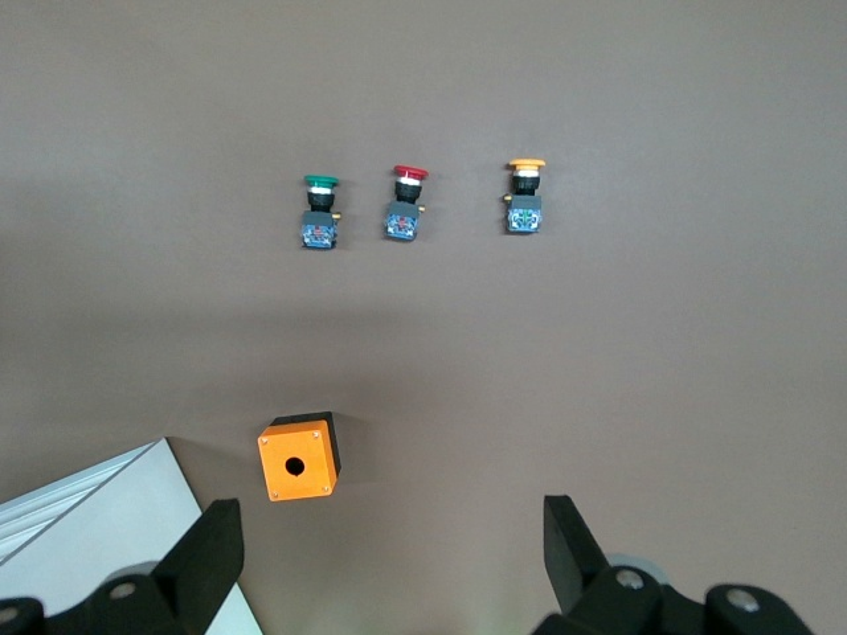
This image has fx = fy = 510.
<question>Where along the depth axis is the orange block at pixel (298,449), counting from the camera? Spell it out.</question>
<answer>Five hundred sixty-nine millimetres.</answer>
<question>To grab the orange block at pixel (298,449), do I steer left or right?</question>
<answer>Left.</answer>
